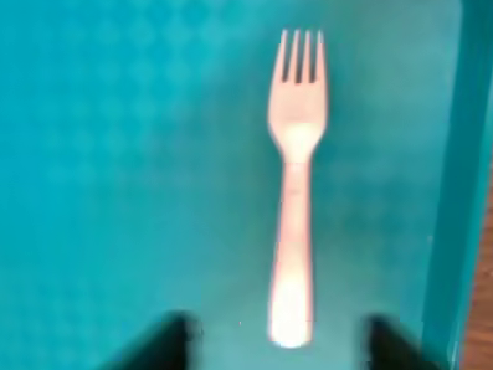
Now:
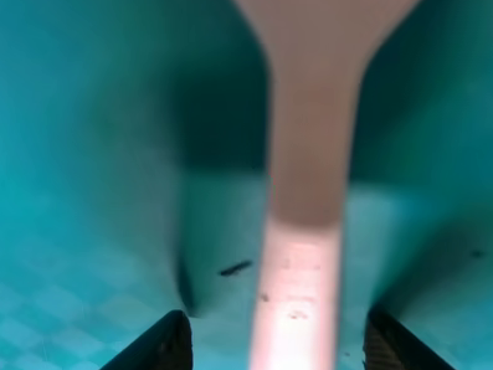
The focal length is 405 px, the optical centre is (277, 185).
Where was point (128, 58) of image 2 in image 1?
[251, 268]
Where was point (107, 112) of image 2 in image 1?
[241, 284]
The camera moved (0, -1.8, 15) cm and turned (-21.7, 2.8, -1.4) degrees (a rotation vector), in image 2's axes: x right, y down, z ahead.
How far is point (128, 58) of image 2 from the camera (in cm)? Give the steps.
Same point in image 1: (251, 268)
Lens distortion: small
Corrected for the turn = (251, 268) rotated by (21.7, -2.8, 1.4) degrees = (231, 112)
Disparity in x = 231 − 128 = 103 px
Pixels from centre = 231 − 277 = -46 px
Depth = (focal length × move right − pixels from centre × move ahead) ÷ disparity = (405 × 0 − (-46) × 15) ÷ 103 = (0 − (-690)) ÷ 103 = 690 ÷ 103 = 6.7 cm
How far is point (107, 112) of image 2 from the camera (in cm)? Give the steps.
Same point in image 1: (241, 284)
Lens distortion: small
Corrected for the turn = (241, 284) rotated by (21.7, -2.8, 1.4) degrees = (221, 127)
Disparity in x = 221 − 107 = 114 px
Pixels from centre = 221 − 277 = -56 px
Depth = (focal length × move right − pixels from centre × move ahead) ÷ disparity = (405 × 0 − (-56) × 15) ÷ 114 = (0 − (-840)) ÷ 114 = 840 ÷ 114 = 7.4 cm
